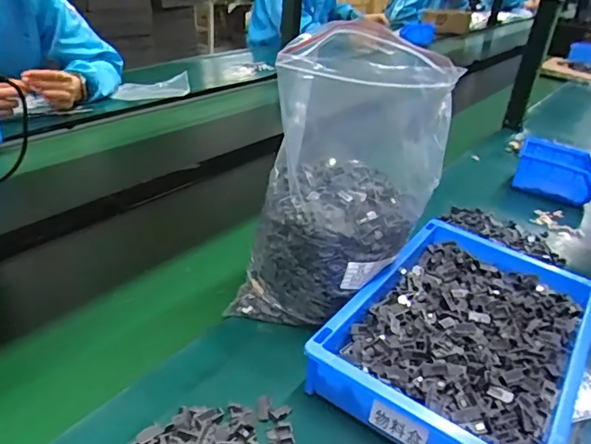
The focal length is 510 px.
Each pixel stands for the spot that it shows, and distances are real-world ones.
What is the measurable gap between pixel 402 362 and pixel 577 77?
5.375ft

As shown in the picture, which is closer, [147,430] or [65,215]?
[147,430]

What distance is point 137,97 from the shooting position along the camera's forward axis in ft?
4.26

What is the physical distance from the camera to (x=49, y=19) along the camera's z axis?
1230 millimetres

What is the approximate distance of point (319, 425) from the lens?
17.55 inches

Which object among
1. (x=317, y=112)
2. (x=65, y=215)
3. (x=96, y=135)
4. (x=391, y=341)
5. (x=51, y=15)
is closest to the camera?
(x=391, y=341)

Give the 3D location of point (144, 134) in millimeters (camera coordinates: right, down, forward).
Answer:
(-348, -203, 1166)

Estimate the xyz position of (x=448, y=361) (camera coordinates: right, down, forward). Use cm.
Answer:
(14.4, 13.1, 47.6)

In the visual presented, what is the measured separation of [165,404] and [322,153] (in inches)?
12.14

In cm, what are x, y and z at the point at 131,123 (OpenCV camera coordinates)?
(-37.7, -22.5, 115.8)

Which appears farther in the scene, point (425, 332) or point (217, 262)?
point (217, 262)

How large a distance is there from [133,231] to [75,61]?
2.022 ft

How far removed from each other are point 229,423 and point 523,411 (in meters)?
0.25

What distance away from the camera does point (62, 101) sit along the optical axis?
1.10 m

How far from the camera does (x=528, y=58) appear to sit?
1.11m

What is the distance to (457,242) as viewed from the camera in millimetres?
632

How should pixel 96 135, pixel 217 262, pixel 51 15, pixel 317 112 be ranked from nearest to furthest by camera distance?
pixel 317 112
pixel 217 262
pixel 96 135
pixel 51 15

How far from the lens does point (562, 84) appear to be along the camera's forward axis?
1.80 m

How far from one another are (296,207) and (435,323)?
18.9 cm

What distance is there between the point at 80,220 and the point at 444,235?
1.791ft

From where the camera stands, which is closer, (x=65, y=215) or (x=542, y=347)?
(x=542, y=347)

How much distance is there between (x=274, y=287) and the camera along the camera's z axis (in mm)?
538

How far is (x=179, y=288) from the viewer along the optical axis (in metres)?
0.63
